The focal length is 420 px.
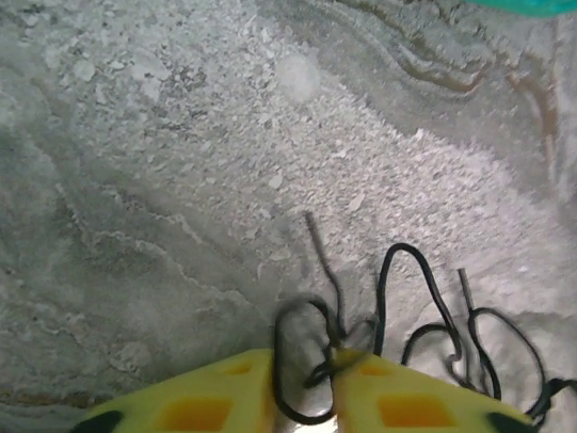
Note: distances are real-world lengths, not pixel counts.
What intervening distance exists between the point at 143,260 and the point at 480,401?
6.7 centimetres

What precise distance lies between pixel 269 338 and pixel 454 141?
0.079 metres

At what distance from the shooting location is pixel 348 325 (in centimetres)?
10.5

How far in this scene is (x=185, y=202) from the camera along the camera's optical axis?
0.090 m

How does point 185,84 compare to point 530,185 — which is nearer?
point 185,84

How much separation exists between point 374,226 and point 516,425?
0.191 feet

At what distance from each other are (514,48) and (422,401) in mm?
123

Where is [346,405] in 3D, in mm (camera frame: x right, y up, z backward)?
(9, -31, -68)

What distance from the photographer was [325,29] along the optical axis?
10.7 cm

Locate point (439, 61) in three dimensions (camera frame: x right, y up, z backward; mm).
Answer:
(45, 46, -123)

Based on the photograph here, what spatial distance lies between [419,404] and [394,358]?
0.132ft

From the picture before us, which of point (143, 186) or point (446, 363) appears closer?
point (143, 186)

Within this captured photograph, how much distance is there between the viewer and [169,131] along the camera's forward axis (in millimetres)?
89

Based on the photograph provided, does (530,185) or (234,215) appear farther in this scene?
(530,185)

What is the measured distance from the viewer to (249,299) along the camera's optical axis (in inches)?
3.73

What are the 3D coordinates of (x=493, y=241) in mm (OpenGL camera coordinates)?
(64, -8, -128)

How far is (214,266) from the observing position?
92 millimetres

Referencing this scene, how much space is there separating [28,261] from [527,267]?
5.46 inches

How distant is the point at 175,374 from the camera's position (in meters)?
0.087

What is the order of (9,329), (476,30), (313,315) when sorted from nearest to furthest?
(9,329), (313,315), (476,30)

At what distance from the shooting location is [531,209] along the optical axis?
137 mm

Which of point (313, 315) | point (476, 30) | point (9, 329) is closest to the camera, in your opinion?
point (9, 329)

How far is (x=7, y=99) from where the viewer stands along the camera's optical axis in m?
0.077
